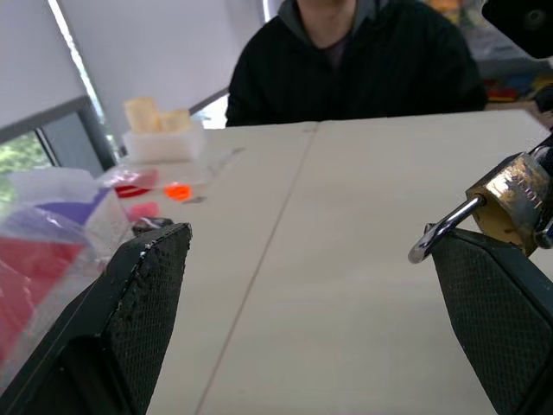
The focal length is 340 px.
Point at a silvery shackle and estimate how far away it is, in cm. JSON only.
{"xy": [441, 232], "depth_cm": 8.8}
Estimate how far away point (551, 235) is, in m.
0.10
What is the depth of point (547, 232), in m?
0.10
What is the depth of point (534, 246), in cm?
10.0
